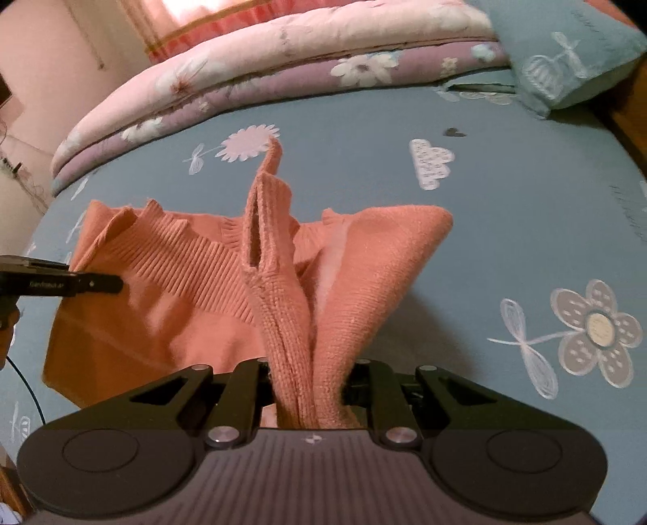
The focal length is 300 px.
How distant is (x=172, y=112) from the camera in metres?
0.750

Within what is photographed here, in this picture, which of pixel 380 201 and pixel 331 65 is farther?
pixel 331 65

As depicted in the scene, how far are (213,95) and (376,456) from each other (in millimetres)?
898

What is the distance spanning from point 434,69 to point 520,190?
409mm

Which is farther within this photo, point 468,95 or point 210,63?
point 210,63

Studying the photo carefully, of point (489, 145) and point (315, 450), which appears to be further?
point (489, 145)

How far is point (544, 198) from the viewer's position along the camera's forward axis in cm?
34.5

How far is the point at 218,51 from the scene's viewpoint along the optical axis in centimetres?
60.8

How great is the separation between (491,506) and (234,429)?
5.3 cm

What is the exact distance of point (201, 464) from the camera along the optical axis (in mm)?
47

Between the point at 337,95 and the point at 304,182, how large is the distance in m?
0.344

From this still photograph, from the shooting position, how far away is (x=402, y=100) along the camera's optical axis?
568 mm

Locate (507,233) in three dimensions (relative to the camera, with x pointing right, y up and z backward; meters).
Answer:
(0.252, 0.058, -0.333)

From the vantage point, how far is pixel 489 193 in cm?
37.5

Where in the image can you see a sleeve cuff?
[269, 210]

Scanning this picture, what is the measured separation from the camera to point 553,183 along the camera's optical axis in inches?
13.90

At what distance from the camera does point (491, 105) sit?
50.0 cm

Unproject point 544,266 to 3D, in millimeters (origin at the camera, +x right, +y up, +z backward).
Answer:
(286, 14, -295)
